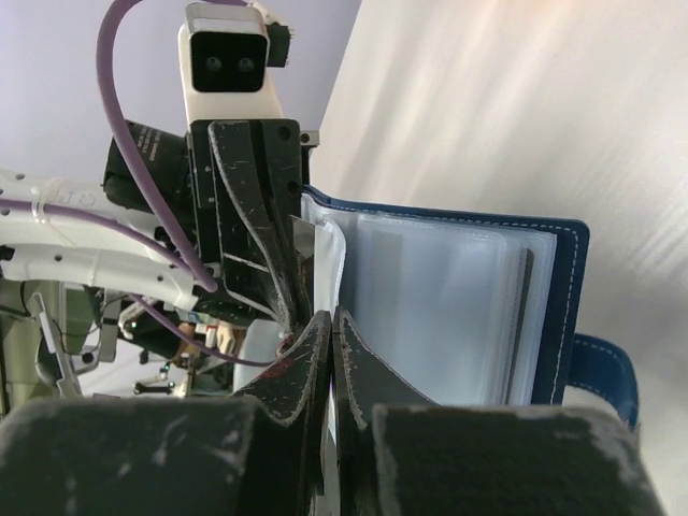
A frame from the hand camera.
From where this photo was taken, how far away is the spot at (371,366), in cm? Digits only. 9.3
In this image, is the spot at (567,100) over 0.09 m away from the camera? yes
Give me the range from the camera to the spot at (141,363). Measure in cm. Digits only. 322.7
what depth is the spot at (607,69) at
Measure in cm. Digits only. 19.2
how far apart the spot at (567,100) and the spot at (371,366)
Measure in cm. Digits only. 19.2
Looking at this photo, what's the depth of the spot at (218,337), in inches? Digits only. 43.0
